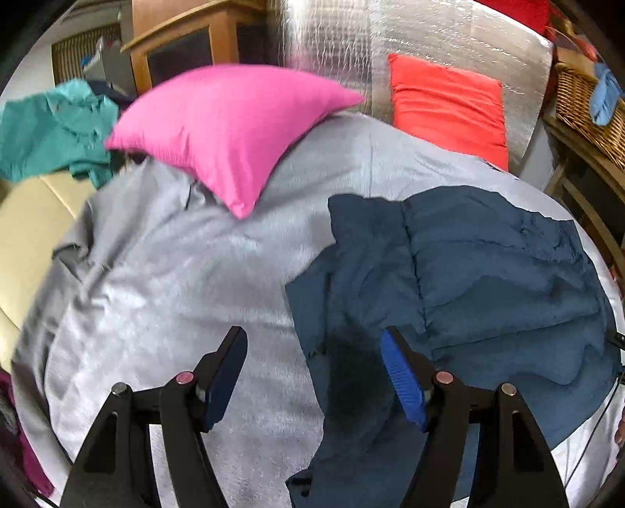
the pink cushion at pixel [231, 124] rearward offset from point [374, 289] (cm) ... 8
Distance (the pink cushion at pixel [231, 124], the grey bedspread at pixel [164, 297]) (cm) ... 23
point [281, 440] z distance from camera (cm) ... 16
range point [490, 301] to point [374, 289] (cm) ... 9
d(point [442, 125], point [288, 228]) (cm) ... 56
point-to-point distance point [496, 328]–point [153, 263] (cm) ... 39
